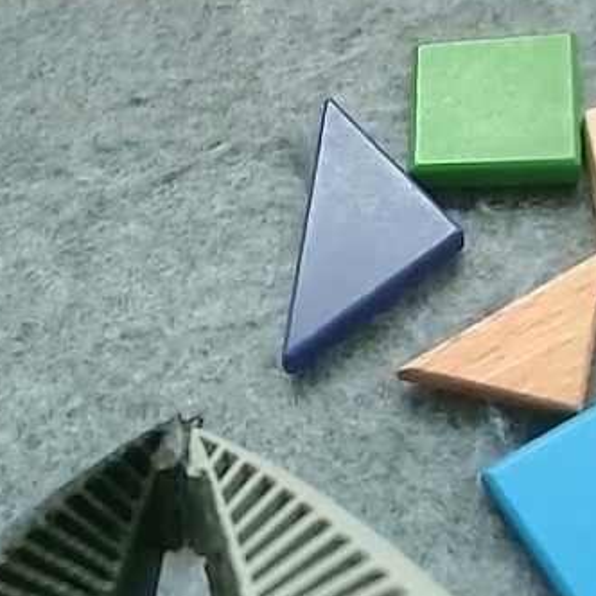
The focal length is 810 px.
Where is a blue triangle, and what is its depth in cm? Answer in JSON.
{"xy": [377, 234], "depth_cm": 17.0}
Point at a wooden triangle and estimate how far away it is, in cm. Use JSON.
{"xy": [525, 354], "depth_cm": 15.3}
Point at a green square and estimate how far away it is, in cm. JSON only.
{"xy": [496, 115], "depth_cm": 17.2}
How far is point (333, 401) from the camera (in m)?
0.169
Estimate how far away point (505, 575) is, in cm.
14.8
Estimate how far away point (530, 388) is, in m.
0.150
